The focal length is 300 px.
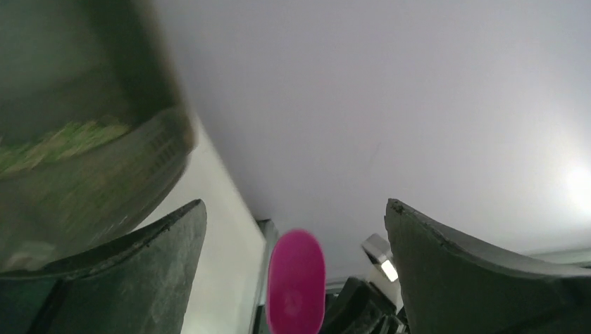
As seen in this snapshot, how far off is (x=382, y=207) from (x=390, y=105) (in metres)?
0.265

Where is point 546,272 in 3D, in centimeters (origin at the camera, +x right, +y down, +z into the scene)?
(4.6, 1.9, 5.5)

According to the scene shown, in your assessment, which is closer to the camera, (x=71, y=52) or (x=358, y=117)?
(x=71, y=52)

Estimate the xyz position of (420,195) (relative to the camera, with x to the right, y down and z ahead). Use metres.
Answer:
(0.284, 0.064, 0.685)

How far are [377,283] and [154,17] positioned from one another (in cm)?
37.8

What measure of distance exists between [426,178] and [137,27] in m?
0.591

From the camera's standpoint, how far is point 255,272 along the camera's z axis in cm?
59.8

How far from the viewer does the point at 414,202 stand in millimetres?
697

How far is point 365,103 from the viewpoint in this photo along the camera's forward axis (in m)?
0.566

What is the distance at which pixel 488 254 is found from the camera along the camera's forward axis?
7.8 cm

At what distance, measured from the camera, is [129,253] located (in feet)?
0.269

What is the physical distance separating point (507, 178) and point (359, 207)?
319 millimetres

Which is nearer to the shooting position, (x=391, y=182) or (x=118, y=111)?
(x=118, y=111)

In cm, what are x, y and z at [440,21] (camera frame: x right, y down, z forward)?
(22.8, -22.9, 47.0)

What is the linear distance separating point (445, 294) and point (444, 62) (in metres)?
0.516

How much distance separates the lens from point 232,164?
0.679 m

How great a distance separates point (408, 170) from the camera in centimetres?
64.7

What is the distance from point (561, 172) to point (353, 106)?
0.456 meters

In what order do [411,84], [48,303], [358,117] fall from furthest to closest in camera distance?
[358,117], [411,84], [48,303]

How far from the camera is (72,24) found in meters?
0.301

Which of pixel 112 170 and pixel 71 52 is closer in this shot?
pixel 112 170

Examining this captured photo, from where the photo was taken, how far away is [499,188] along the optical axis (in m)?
0.650

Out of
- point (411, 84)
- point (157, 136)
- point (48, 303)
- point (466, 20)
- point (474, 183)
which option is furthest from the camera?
point (474, 183)
